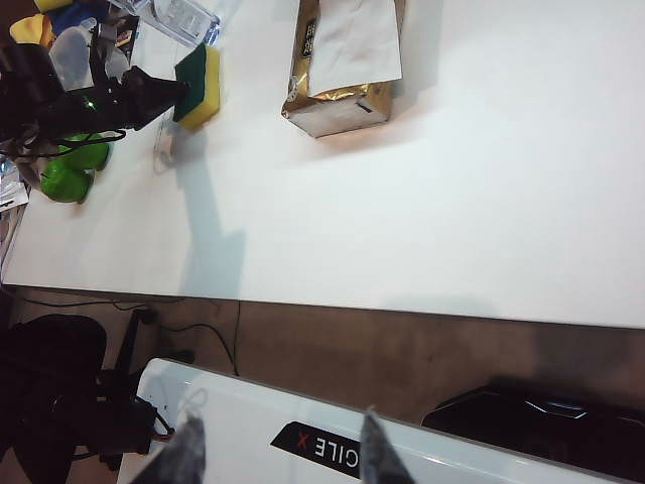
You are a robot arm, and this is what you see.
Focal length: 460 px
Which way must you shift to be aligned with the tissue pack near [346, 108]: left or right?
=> right
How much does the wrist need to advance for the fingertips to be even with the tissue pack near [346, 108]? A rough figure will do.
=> 360 millimetres
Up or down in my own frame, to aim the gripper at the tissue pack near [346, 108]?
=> down
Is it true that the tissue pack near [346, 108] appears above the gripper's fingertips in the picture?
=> yes
